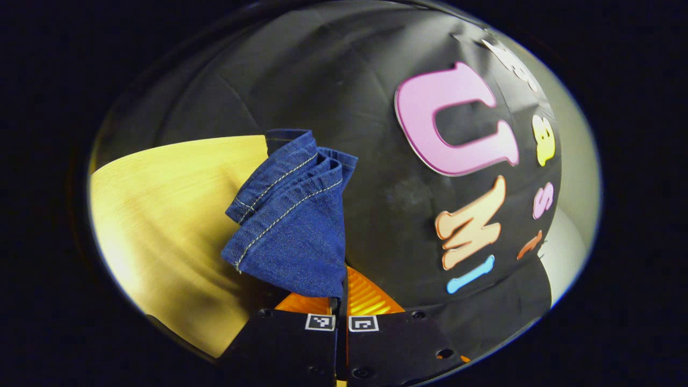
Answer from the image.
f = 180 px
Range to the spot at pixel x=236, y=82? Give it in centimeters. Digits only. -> 31.0
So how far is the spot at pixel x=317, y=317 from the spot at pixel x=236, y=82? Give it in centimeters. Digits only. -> 58.0
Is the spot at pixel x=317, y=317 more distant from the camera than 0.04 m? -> Yes
